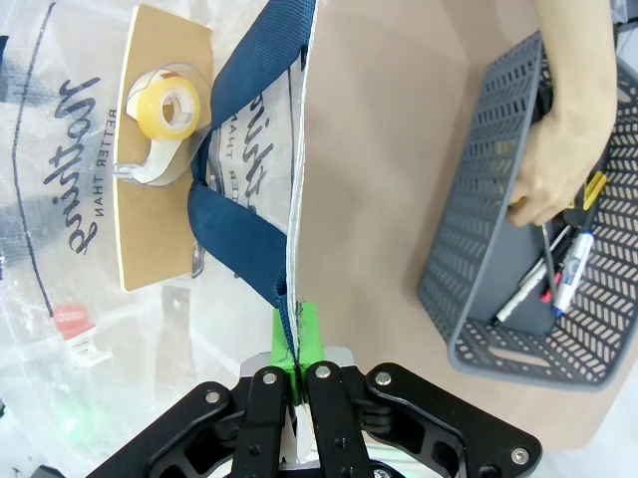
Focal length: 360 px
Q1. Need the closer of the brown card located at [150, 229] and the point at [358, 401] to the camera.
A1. The point at [358, 401]

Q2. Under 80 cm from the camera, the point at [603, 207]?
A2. Yes

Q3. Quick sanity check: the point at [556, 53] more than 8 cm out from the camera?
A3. Yes

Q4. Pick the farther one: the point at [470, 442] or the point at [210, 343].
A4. The point at [210, 343]

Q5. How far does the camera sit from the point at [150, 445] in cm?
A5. 7.5 cm

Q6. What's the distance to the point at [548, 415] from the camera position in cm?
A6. 43.7 cm

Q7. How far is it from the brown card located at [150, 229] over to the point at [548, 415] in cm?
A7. 58.8 cm

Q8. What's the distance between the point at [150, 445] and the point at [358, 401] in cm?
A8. 5.9 cm

